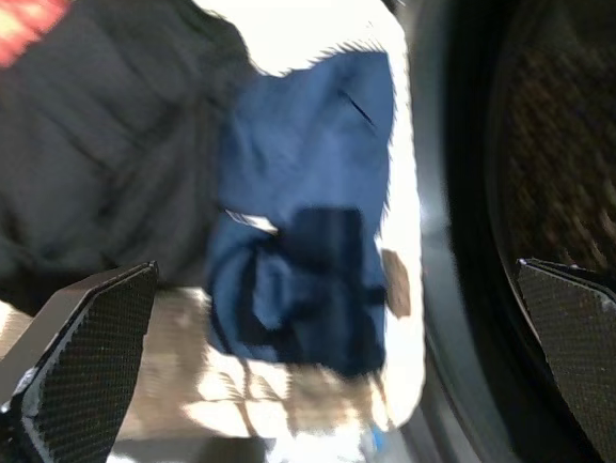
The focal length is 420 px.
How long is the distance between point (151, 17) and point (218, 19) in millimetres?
46

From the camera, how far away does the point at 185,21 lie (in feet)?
0.965

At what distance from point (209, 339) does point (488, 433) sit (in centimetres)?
19.5

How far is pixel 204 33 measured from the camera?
0.982 feet

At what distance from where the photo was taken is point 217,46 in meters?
0.303

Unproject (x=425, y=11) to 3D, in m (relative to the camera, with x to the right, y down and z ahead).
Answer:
(0.069, -0.129, 0.244)

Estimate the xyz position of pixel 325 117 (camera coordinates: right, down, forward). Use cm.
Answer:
(1.2, -7.9, 28.9)

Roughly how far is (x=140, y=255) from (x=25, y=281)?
0.078 metres

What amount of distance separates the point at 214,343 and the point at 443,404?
166mm

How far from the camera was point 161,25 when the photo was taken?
28.8 centimetres

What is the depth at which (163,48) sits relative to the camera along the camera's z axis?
0.288 meters

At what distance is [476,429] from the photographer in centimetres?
26.6

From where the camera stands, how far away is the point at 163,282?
0.309 meters

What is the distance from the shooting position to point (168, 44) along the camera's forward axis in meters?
0.290
